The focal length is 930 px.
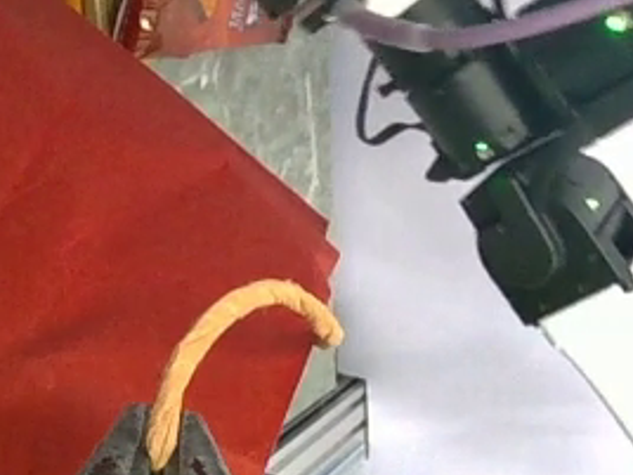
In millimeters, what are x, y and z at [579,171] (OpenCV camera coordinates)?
(125, -31, 467)

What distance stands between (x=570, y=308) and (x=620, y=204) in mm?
57

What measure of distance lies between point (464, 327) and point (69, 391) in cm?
72.8

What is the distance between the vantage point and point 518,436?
36.13 inches

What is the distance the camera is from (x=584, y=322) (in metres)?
0.474

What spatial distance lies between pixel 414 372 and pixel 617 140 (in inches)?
11.77

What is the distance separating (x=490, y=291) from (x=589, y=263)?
44.0 centimetres

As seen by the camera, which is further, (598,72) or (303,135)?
(303,135)

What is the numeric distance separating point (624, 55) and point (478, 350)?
523mm

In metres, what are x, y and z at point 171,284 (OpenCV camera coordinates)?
(-0.037, 0.012, 0.230)

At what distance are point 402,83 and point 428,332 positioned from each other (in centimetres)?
49.6

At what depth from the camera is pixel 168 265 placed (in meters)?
0.233

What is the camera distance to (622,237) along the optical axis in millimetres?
479

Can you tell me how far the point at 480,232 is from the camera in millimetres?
470

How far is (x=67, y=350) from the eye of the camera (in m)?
0.218

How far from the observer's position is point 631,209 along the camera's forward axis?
1.607ft

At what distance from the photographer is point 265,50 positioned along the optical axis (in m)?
0.764

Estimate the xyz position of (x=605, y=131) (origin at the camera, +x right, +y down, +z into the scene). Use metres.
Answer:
(0.131, -0.048, 0.447)

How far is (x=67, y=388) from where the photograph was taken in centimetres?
21.4
